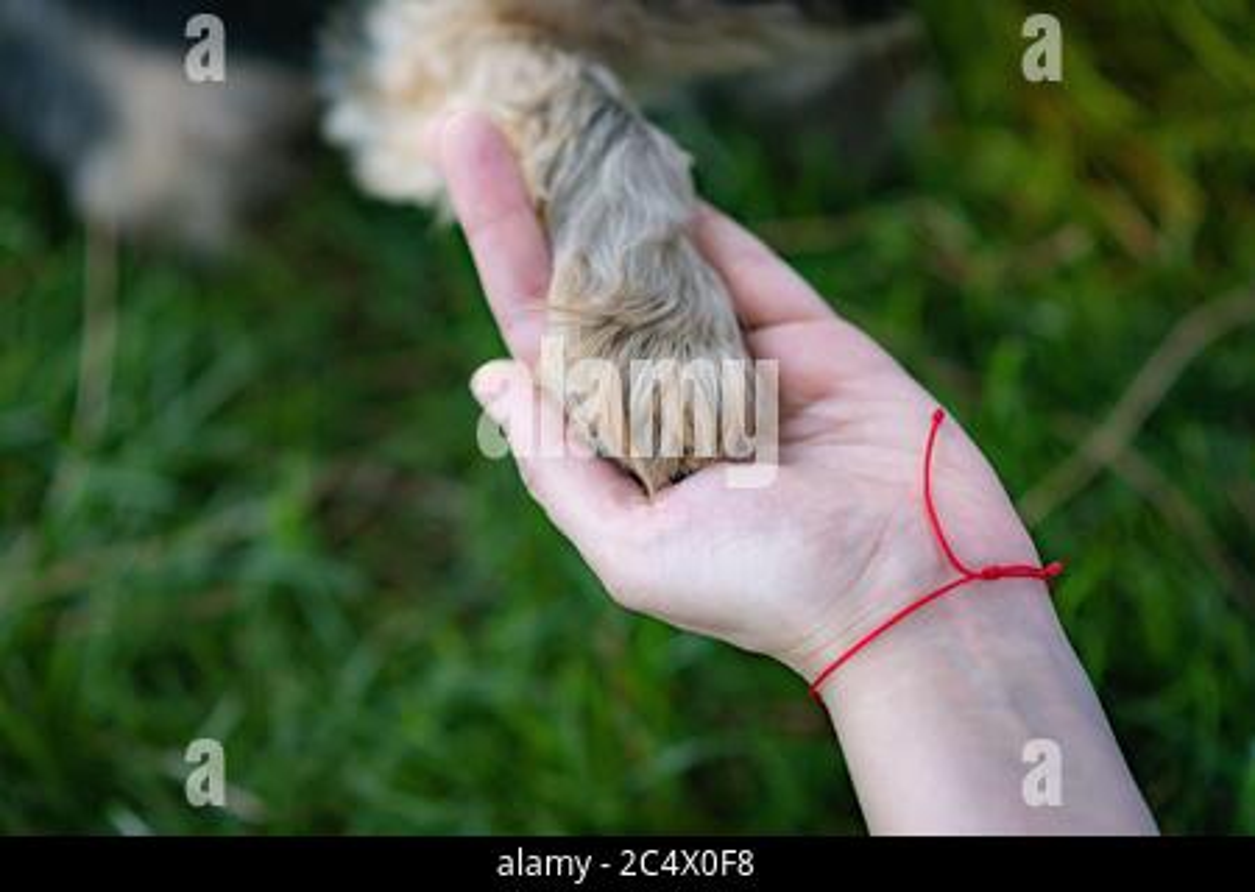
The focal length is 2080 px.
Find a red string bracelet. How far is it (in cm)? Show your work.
Location: (952, 558)
Edge pixels: (818, 695), (944, 413)
Size in the image = sqrt((944 - 818)^2 + (695 - 413)^2) = 309 px
True size: about 7.5 cm
Depth = focal length * true size / size in the image = 2080 * 7.5 / 309 = 50.5 cm
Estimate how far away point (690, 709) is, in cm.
64.1
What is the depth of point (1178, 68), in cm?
73.8
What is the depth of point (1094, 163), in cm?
74.0
